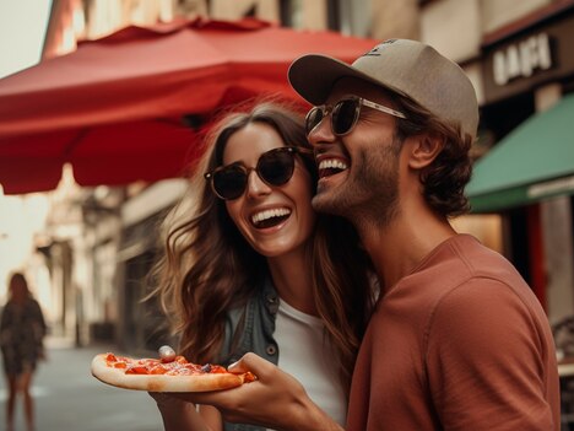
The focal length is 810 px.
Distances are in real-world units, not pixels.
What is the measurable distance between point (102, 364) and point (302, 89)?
3.02 ft

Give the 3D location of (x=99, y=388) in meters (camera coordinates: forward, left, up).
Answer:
(16.06, 3.65, -3.38)

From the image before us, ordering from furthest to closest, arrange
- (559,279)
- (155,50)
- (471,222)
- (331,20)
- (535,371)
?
(331,20), (471,222), (559,279), (155,50), (535,371)

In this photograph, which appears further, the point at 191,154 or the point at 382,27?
the point at 382,27

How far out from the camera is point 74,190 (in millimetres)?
39441

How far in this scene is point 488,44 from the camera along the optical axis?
988 centimetres

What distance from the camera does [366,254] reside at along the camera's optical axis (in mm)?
2636

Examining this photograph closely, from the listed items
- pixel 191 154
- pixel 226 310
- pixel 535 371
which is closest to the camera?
pixel 535 371

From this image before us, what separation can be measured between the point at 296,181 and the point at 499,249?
8.41 m

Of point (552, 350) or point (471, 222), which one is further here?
point (471, 222)

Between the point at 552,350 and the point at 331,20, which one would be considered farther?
the point at 331,20

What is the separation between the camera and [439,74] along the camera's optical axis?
1.93 m

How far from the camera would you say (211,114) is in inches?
167

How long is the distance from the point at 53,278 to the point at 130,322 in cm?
2462

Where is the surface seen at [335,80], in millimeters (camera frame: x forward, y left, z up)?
(2096, -125, 349)

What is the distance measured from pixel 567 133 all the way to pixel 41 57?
5.03 m

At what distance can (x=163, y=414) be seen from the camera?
220cm

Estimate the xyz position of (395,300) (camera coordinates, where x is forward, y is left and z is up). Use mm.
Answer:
(1747, -235, -183)

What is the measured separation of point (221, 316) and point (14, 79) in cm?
201

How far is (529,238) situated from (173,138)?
5922mm

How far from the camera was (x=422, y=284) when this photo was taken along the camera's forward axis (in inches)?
67.3

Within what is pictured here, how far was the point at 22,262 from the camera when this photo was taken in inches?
2480

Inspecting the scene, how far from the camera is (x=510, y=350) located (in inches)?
59.3
